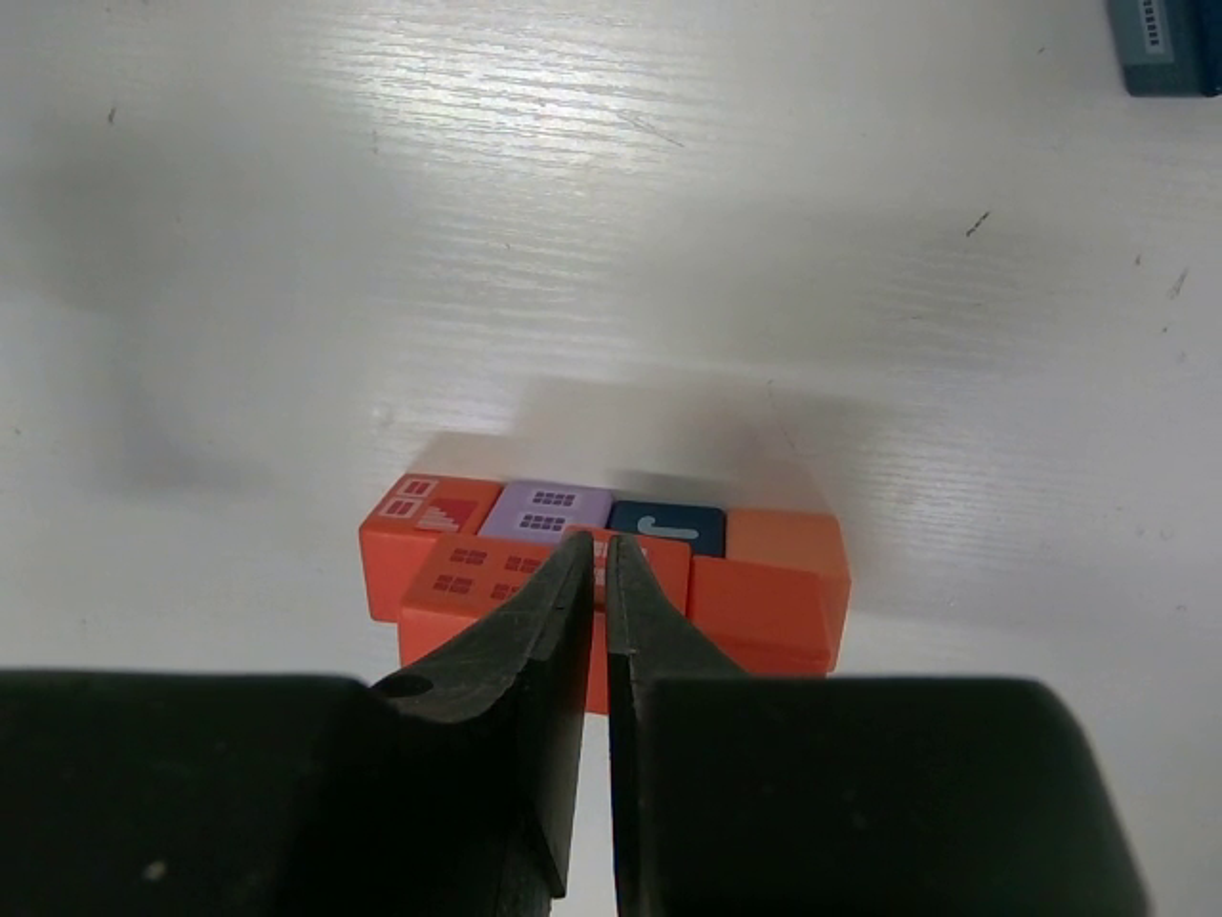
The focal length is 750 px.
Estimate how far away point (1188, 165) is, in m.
0.154
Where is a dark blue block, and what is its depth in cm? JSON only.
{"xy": [697, 526], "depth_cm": 19.2}
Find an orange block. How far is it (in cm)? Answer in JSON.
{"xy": [426, 507], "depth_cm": 19.4}
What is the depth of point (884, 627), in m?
0.213
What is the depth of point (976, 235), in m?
0.165
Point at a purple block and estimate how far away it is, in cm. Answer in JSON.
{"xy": [531, 511], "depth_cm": 19.3}
